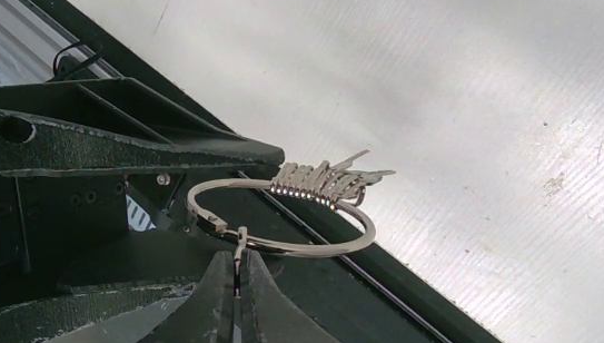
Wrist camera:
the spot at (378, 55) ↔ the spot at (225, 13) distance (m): 0.14
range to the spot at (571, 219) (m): 0.35
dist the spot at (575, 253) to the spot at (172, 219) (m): 0.35
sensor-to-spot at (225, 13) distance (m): 0.43
